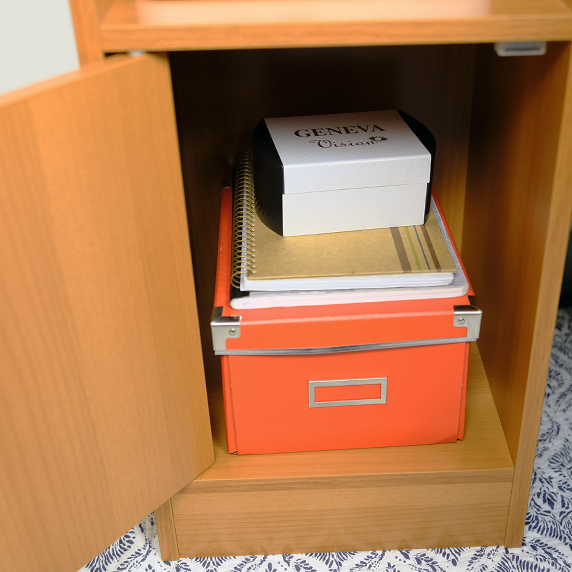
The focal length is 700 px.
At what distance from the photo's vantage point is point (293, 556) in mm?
754

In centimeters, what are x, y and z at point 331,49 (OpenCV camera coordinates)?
(5, -28, 83)

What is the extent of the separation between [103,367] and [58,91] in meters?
0.21

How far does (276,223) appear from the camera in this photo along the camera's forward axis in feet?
2.37

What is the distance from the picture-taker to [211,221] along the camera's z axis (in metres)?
0.92

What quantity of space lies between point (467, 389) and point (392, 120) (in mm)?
329

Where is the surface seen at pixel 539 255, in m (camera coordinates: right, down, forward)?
(0.22, -0.03, 0.60)

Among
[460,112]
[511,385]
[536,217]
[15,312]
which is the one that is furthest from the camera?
[460,112]

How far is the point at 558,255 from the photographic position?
0.58 metres

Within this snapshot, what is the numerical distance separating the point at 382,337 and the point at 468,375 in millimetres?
214

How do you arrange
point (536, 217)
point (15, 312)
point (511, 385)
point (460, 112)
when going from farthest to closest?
point (460, 112)
point (511, 385)
point (536, 217)
point (15, 312)

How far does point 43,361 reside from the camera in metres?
0.51

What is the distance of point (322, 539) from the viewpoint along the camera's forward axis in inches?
29.4

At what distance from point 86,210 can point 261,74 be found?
1.32 ft

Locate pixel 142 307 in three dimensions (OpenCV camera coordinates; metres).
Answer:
(-0.12, 0.02, 0.58)

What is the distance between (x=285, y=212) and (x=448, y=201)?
0.31 meters

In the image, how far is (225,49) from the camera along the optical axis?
83 centimetres

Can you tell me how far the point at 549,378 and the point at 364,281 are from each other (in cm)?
46

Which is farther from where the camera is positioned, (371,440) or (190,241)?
(190,241)

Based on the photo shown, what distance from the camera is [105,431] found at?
0.58 metres

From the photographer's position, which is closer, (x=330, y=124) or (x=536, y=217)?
(x=536, y=217)

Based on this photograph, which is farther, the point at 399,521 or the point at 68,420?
the point at 399,521

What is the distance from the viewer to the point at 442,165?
90 centimetres
